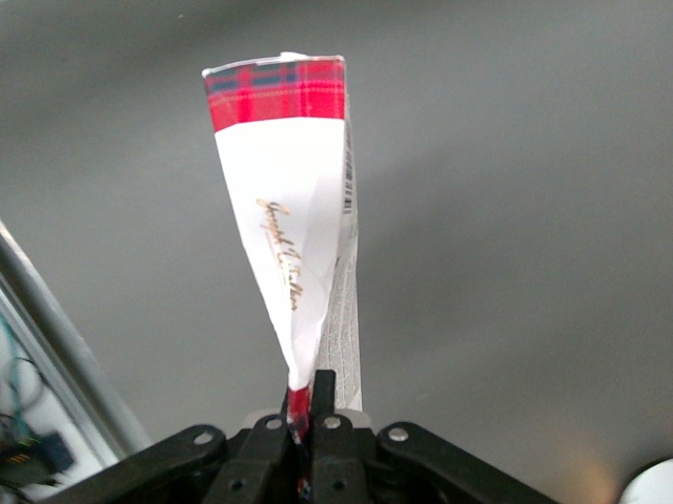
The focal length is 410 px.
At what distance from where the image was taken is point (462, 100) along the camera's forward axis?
506 millimetres

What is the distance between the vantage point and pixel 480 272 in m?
0.556

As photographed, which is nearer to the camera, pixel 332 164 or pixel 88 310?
pixel 332 164

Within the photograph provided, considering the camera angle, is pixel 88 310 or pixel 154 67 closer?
pixel 154 67

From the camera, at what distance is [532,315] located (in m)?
0.573

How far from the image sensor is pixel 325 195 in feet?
0.411

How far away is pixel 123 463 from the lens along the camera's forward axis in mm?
99

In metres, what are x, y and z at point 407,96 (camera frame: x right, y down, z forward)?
(0.084, -0.199, 0.502)

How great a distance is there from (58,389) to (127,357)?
3.96 inches

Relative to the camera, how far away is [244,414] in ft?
1.937

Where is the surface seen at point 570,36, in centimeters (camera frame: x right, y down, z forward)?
(28.1, -27.0, 49.4)

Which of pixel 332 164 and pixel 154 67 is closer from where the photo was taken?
pixel 332 164

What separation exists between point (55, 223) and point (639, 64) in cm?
76.2

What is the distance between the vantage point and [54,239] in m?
0.523

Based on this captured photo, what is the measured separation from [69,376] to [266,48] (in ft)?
1.663

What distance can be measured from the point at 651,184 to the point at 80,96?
2.407 ft

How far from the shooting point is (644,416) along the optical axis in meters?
0.617

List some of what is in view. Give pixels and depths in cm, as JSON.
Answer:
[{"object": "red cookie box", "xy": [291, 213], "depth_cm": 12.4}]
